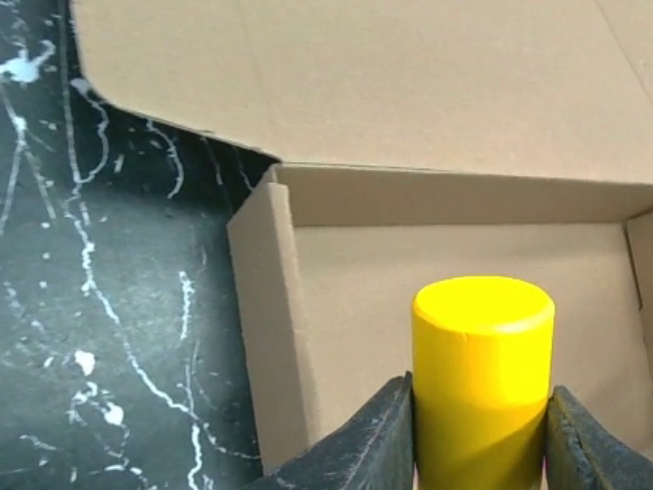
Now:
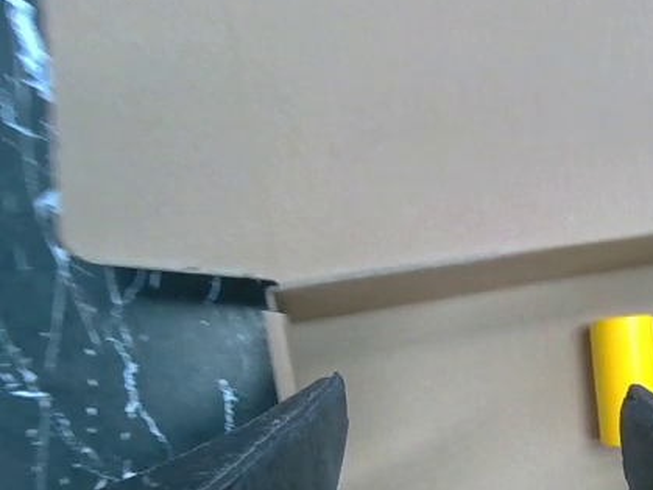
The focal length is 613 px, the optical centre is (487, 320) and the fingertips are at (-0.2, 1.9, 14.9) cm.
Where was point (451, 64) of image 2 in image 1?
[410, 17]
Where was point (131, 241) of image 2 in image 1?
[149, 95]
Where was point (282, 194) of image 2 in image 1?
[280, 89]
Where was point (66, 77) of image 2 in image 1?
out of view
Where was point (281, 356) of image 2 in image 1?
[287, 235]
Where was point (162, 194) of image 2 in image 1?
[174, 63]
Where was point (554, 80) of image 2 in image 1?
[490, 50]
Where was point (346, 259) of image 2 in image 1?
[340, 153]
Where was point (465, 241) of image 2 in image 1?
[434, 157]
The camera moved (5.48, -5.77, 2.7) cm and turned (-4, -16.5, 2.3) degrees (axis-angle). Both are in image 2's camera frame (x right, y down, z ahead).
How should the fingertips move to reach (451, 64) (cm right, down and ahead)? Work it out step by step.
Match in image 1: (410, 17)
Lens distortion: small
Corrected for the turn = (410, 17) rotated by (4, 16.5, -2.3) degrees = (575, -39)
Disparity in x = 575 - 451 = 124 px
Pixels from centre = 575 - 487 = 88 px
Depth = (focal length * move right - pixels from centre * move ahead) / disparity = (613 * 5.48 - 88 * 2.7) / 124 = (3359.24 - 237.6) / 124 = 3121.64 / 124 = 25.2 cm
Right of the camera = (x - centre x) * depth / focal length = (451 - 487) * 25.2 / 613 = -1.5 cm
Down from the camera = (y - centre y) * depth / focal length = (64 - 320) * 25.2 / 613 = -10.5 cm
Offset = (right, down, depth) - fingertips = (-1.5, -10.5, 25.2) - (-0.2, 1.9, 14.9) = (-1.3, -12.4, 10.3) cm
Is that point where the fingertips would close? no
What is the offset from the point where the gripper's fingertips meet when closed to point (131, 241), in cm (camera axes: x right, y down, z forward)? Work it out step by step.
Match in image 1: (149, 95)
Lens distortion: small
Corrected for the turn = (149, 95) rotated by (4, 16.5, -2.3) degrees = (339, 82)
Disparity in x = 339 - 131 = 208 px
Pixels from centre = 339 - 487 = -148 px
Depth = (focal length * move right - pixels from centre * move ahead) / disparity = (613 * 5.48 - (-148) * 2.7) / 208 = (3359.24 - (-399.6)) / 208 = 3758.84 / 208 = 18.1 cm
Right of the camera = (x - centre x) * depth / focal length = (131 - 487) * 18.1 / 613 = -10.5 cm
Down from the camera = (y - centre y) * depth / focal length = (241 - 320) * 18.1 / 613 = -2.3 cm
Offset = (right, down, depth) - fingertips = (-10.5, -2.3, 18.1) - (-0.2, 1.9, 14.9) = (-10.3, -4.2, 3.2) cm
Is that point where the fingertips would close? no
